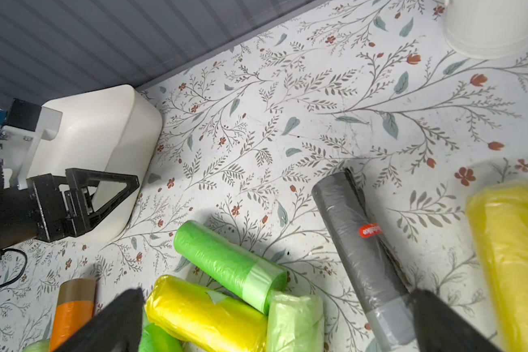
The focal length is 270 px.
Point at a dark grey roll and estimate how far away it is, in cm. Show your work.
Position in the image: (358, 237)
Endpoints: (345, 269), (388, 250)
Size in pixels = sqrt((388 - 345)**2 + (269 - 250)**2) = 47 px
Real size ~ 4.1 cm
Depth = focal length * real size / size in pixels = 270 * 4.1 / 47 = 23.6 cm
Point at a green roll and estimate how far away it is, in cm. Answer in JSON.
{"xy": [241, 270], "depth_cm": 28.8}
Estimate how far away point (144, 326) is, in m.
0.311
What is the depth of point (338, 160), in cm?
33.4
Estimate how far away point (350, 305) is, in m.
0.266
